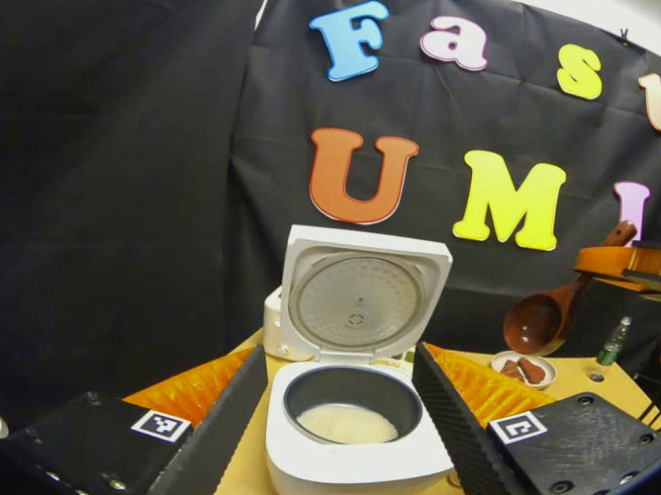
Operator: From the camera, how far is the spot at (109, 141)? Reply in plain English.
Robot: That's 22.0 in.
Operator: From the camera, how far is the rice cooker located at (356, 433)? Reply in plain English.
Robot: That's 16.1 in.
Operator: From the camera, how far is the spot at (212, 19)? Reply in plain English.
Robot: That's 25.1 in.
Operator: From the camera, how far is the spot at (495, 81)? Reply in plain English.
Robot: That's 28.9 in.
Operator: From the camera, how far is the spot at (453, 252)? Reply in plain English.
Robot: That's 34.0 in.
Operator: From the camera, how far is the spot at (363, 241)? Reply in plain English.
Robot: That's 15.6 in.
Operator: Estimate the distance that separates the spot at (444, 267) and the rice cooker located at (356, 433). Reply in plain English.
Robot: About 12.6 in, straight-line.
